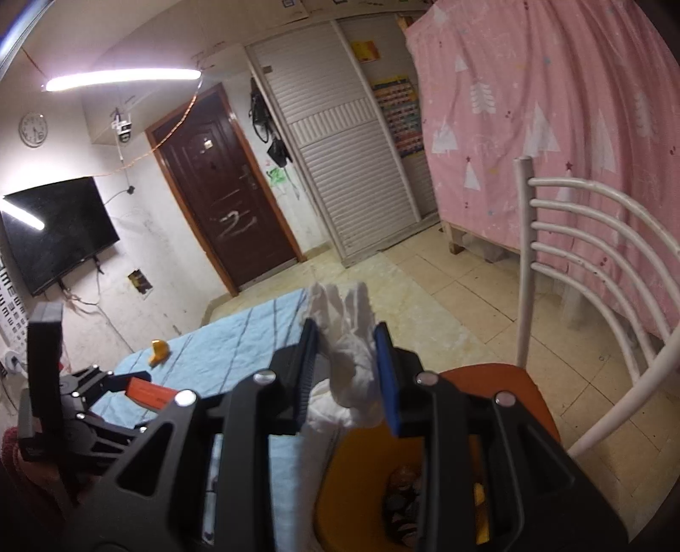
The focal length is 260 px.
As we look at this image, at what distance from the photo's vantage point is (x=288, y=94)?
1549 mm

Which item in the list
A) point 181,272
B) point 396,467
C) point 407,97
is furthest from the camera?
point 181,272

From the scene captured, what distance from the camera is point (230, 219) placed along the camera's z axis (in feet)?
7.732

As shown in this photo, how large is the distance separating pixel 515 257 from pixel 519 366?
954mm

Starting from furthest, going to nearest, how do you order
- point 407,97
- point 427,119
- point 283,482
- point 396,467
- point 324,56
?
point 407,97 > point 324,56 > point 427,119 > point 396,467 > point 283,482

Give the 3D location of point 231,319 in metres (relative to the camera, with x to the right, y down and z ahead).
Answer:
(-0.196, 0.089, 0.417)

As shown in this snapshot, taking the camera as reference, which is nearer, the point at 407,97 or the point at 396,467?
the point at 396,467

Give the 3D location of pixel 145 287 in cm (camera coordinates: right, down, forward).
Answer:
(-151.5, 15.3, 156.2)

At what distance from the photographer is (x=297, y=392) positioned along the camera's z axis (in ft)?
0.248

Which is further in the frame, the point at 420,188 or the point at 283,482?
the point at 420,188

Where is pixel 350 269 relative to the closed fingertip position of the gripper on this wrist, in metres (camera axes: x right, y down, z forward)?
(0.046, -0.023, 1.955)

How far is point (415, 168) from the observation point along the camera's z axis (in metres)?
2.009

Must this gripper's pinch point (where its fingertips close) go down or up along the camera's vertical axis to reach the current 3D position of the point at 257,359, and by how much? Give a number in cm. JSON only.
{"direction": "down", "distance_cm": 8.0}

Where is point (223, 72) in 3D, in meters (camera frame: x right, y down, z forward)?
(-1.063, -1.704, 1.627)

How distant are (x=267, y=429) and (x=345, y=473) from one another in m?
0.290

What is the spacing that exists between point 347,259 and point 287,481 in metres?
1.970

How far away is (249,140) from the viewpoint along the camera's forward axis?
2097 millimetres

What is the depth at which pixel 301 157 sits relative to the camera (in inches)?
68.47

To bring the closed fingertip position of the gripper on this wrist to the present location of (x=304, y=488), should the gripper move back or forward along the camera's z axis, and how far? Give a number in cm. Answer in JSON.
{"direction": "forward", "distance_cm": 2.2}

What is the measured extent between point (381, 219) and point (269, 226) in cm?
110.4

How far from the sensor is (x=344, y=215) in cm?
197.2

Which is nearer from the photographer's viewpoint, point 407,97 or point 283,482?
point 283,482

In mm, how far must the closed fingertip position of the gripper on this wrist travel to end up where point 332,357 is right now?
21

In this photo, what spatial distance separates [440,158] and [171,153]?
2.367 meters

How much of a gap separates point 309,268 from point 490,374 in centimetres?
208.7

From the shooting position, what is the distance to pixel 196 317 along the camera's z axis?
7.039 feet

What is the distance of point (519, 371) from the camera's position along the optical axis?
1.438 ft
